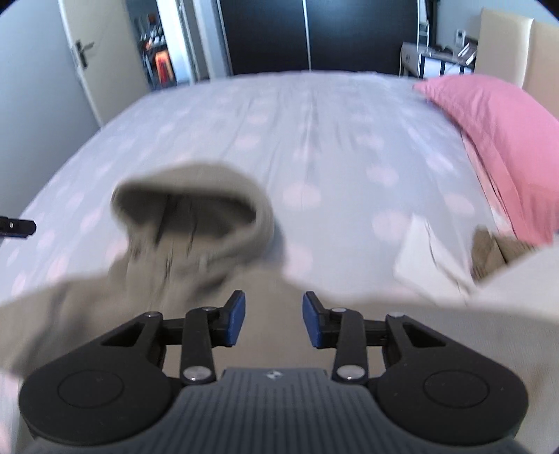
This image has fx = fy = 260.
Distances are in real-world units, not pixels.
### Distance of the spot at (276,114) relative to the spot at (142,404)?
33.6 inches

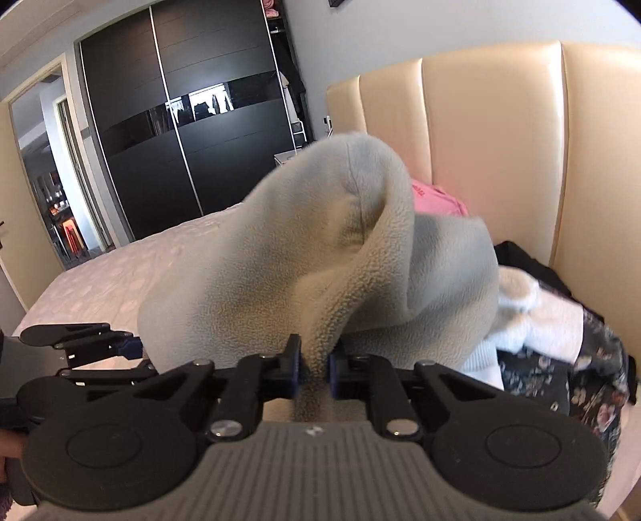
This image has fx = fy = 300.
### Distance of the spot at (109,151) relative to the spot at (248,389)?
109.3 inches

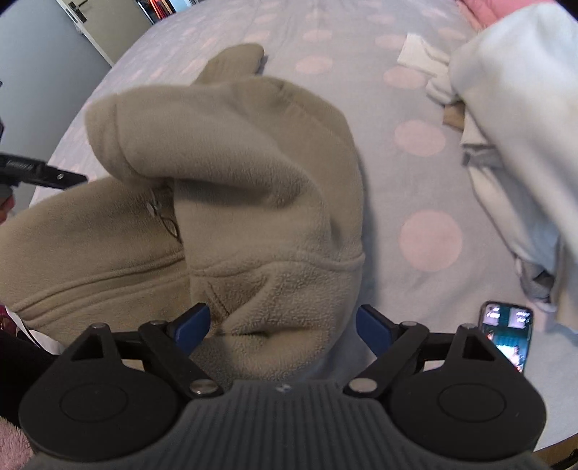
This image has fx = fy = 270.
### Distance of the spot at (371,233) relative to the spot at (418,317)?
4.3 inches

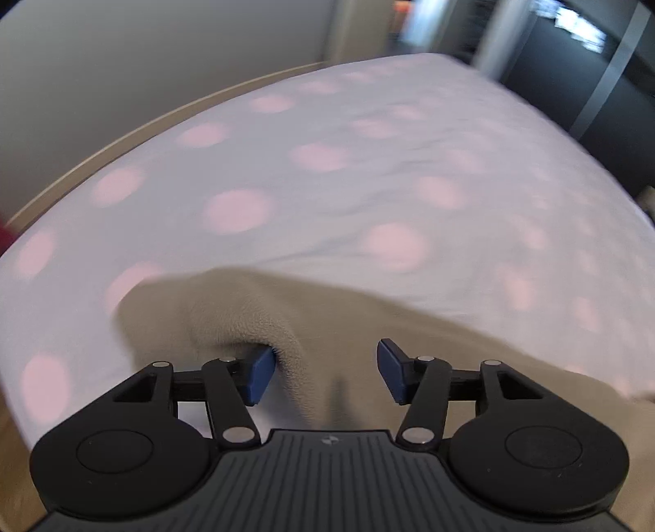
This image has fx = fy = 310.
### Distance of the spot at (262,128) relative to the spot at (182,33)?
43.4 inches

